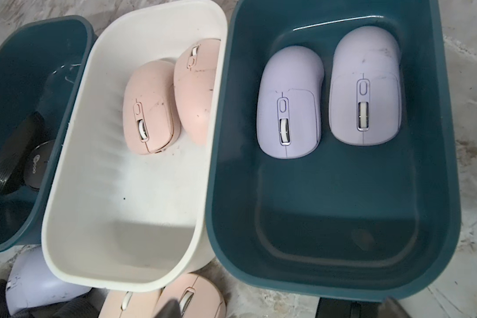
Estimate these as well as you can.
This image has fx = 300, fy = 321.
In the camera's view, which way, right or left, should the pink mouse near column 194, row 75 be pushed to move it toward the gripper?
right

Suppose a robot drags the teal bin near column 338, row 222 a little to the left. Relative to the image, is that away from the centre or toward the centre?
toward the centre

